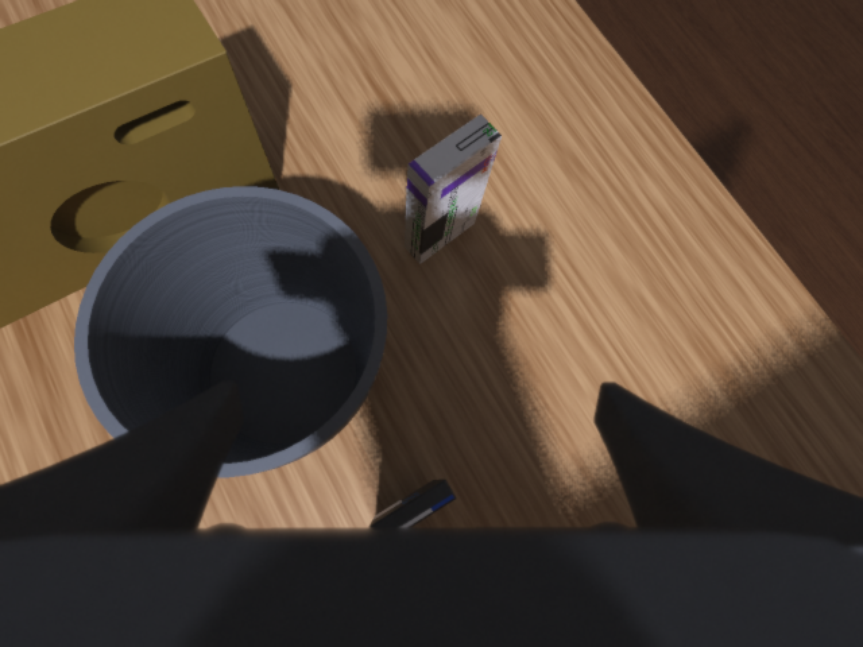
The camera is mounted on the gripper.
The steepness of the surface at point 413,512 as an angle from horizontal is 0 deg.
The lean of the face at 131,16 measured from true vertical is 90 deg.
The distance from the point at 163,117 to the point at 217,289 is 8 cm.
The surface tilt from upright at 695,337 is 90 deg.
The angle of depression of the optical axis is 72 deg.
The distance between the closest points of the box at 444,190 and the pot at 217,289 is 4 cm.
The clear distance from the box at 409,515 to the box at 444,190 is 12 cm.
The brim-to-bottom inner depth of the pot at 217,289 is 9 cm.
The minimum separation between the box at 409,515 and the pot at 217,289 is 3 cm.
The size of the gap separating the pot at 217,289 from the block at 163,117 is 4 cm.
